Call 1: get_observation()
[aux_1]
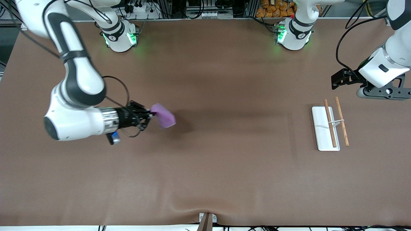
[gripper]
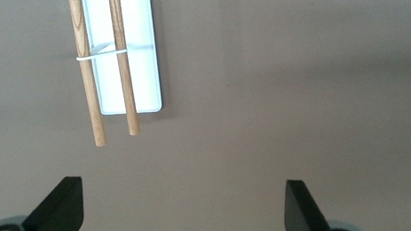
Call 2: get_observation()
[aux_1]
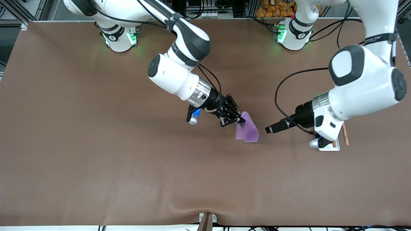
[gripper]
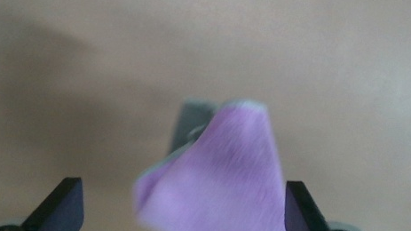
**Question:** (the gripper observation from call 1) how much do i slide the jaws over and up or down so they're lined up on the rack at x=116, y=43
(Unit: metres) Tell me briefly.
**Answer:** Adjust 0.107 m left and 0.070 m up.

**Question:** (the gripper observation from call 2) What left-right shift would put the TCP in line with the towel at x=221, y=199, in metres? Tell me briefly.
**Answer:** 0.020 m right, more or less.

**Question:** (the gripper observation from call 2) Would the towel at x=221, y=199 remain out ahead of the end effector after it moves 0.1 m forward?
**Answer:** no

